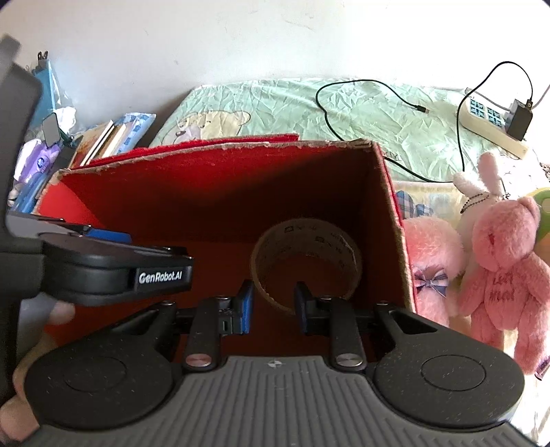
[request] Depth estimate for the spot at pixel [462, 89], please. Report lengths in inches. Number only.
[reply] 16.6
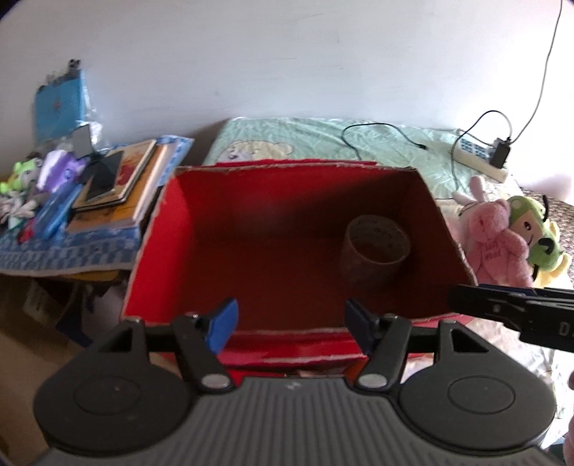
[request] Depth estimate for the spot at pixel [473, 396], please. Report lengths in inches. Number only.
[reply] 1.8
